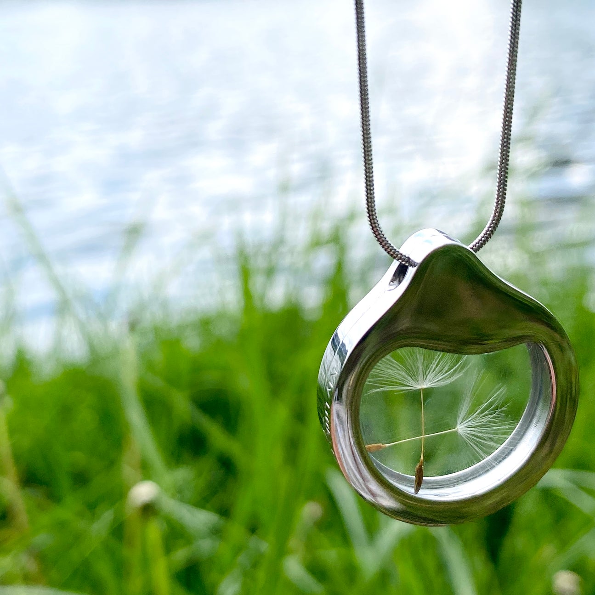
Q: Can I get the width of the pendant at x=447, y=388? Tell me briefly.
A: roughly 32 mm
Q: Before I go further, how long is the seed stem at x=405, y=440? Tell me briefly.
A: Approximately 11 mm.
